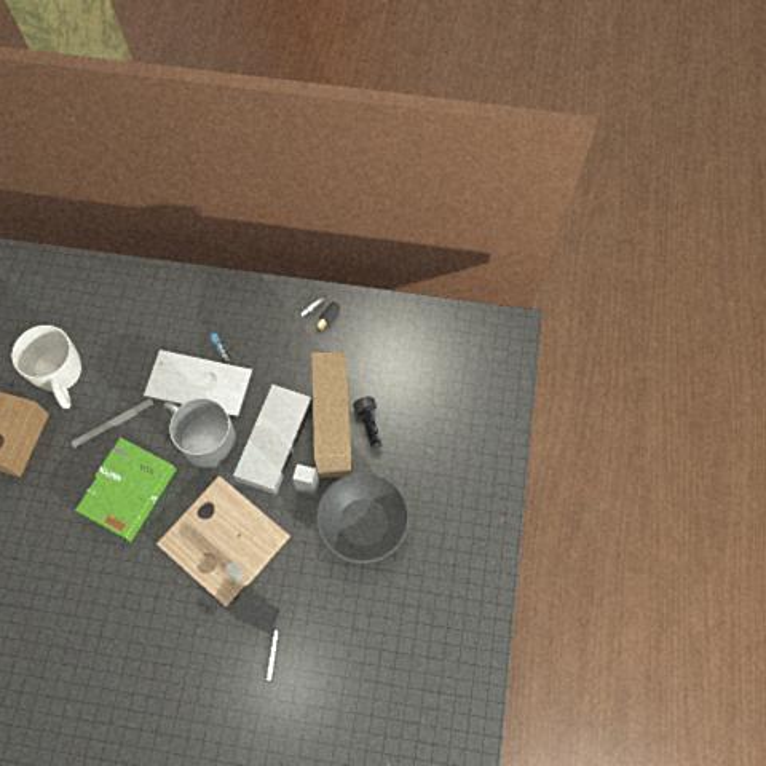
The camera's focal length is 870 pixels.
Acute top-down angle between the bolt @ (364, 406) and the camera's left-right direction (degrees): 74
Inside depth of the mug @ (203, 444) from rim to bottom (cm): 6.0
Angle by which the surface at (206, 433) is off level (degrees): 0
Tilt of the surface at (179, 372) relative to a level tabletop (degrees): 0
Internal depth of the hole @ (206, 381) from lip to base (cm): 0.6
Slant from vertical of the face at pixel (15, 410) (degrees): 90
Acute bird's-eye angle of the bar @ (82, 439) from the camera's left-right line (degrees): 32
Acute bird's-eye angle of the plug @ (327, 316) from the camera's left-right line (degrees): 56
